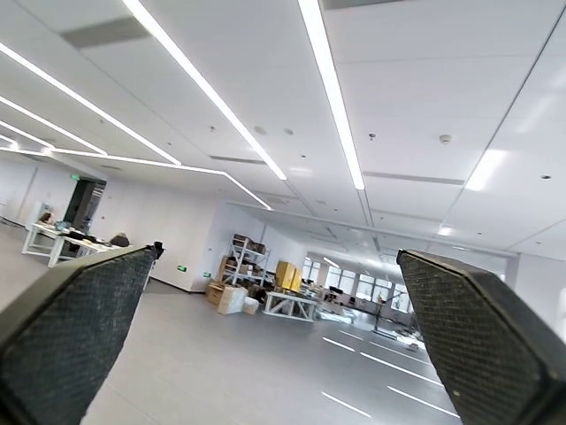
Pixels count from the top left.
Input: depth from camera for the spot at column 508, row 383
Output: 48 mm from the camera.
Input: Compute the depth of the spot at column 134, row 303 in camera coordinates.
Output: Looks like 86 mm.
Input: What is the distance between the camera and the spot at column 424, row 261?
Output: Roughly 80 mm.
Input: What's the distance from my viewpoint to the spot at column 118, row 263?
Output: About 75 mm from the camera.
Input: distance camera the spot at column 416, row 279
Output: The spot at column 416, row 279 sits about 86 mm away.
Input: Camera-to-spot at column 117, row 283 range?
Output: Approximately 76 mm.
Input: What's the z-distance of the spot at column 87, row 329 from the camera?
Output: I'd estimate 64 mm.
